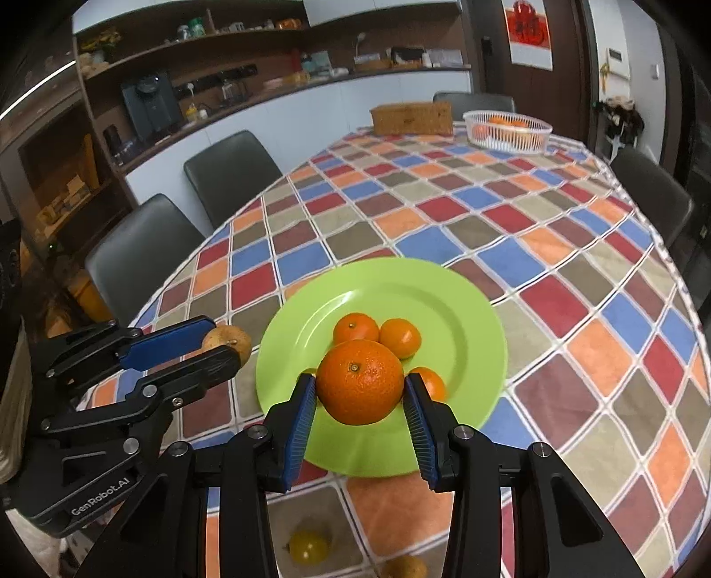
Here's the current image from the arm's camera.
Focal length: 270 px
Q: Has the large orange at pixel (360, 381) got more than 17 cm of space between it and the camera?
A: No
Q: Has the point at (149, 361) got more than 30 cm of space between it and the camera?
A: No
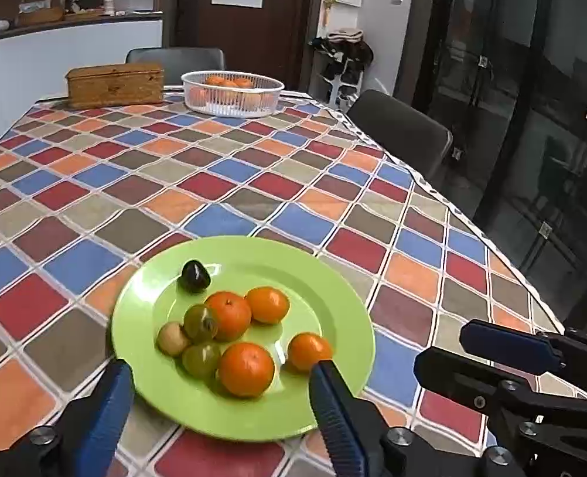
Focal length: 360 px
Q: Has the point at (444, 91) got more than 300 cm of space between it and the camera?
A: No
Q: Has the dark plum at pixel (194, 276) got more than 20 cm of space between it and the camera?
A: Yes
